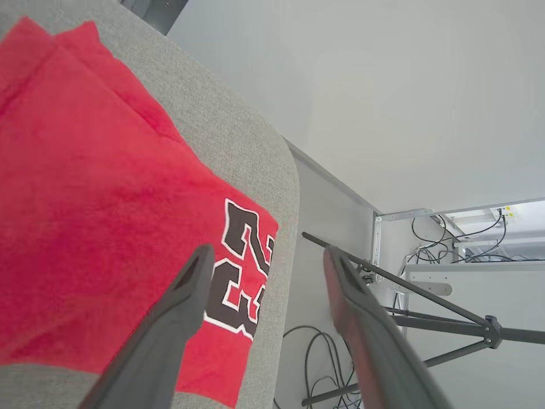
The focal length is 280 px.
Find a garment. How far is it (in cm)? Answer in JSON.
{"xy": [67, 202], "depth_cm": 16.8}
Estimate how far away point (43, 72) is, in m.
0.170
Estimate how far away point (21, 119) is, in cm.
15.7
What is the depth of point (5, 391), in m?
0.136
